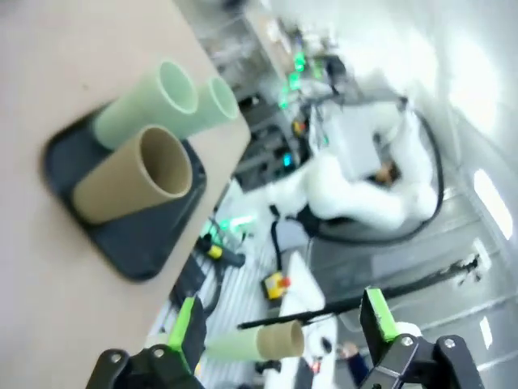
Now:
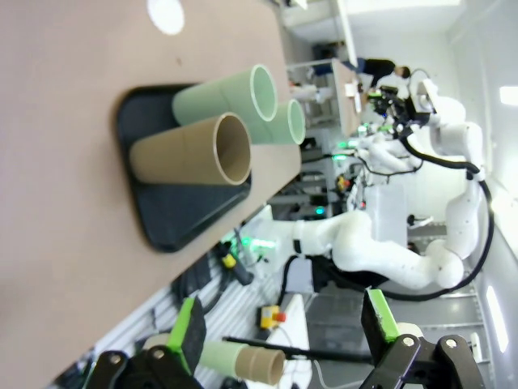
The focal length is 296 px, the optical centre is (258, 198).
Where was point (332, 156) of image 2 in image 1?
[278, 104]
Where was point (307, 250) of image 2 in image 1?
[285, 210]
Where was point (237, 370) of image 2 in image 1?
[261, 353]
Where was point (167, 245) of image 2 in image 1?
[145, 273]
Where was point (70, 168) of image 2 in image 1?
[24, 245]
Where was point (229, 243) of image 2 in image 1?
[209, 235]
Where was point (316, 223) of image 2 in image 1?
[284, 180]
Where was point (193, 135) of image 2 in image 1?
[119, 166]
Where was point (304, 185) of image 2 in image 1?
[264, 142]
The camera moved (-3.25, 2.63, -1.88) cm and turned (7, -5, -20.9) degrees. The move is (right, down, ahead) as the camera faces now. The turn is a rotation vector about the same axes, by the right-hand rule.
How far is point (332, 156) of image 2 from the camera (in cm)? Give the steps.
Match in image 1: (278, 104)
Lens distortion: small
Without the rotation = (278, 104) rotated by (-7, 5, 20.9) degrees = (328, 158)
Parallax in x = 328 − 332 = -4 px, too small to triangulate
Depth by eye ≈ 217.9 cm
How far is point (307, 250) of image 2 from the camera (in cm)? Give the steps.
Match in image 1: (285, 210)
Lens distortion: small
Without the rotation = (285, 210) rotated by (-7, 5, 20.9) degrees = (298, 260)
Parallax in y = 260 − 250 = 10 px
Pixels from centre = 260 − 198 = 62 px
Depth = (focal length × move down − pixels from centre × move ahead) ÷ parallax = (296 × 2.63 − 62 × (-1.88)) ÷ 10 = (778.48 − (-116.56)) ÷ 10 = 895.04 ÷ 10 = 89.5 cm
